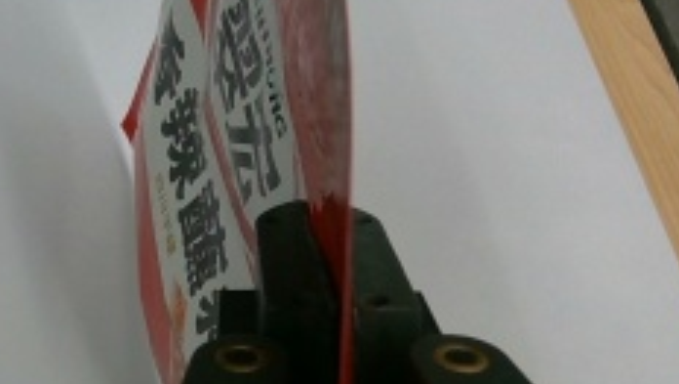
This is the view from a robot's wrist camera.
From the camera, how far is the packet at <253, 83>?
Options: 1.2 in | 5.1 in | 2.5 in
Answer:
5.1 in
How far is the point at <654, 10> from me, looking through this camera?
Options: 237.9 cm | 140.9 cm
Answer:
140.9 cm
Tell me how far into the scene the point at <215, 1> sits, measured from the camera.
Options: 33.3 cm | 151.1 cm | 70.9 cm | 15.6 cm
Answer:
15.6 cm
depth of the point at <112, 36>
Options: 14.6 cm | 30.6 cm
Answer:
30.6 cm
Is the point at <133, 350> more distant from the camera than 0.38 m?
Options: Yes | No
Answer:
No
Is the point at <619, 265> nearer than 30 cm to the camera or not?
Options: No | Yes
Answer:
No
